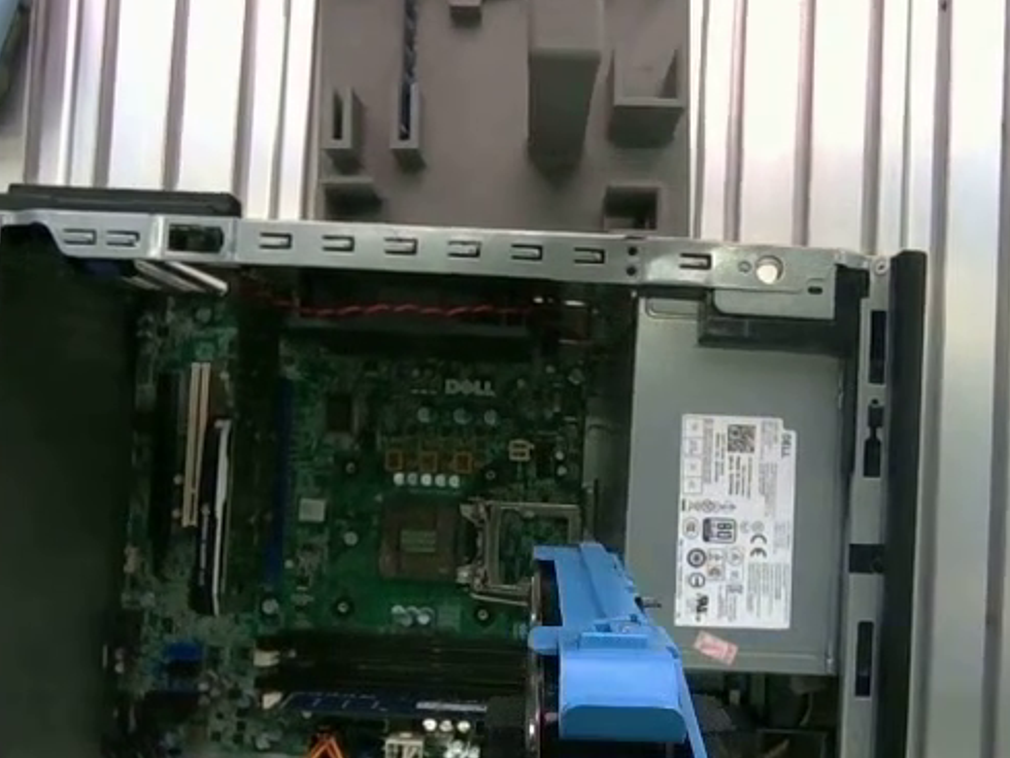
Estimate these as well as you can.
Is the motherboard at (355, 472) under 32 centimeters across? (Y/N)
Y.
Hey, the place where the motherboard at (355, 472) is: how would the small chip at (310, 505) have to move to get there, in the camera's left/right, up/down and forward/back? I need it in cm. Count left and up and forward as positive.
(-2.4, 1.8, 0.1)
